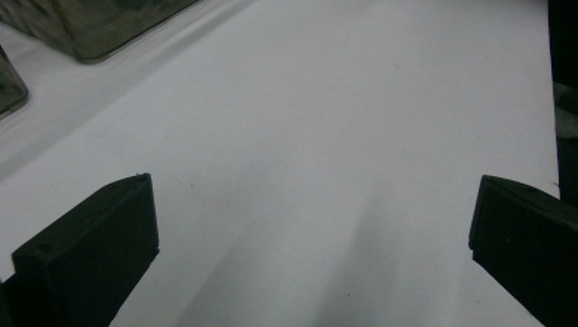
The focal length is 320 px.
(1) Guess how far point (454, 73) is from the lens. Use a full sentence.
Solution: From where the picture was taken, point (454, 73) is about 0.233 m away.
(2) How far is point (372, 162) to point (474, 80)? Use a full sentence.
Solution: Point (372, 162) and point (474, 80) are 0.123 m apart.
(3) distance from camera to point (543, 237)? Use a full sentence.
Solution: The camera sees point (543, 237) at a depth of 0.069 m.
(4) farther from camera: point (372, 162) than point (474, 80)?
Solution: no
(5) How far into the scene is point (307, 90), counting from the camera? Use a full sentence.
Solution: Point (307, 90) is at a depth of 0.198 m.
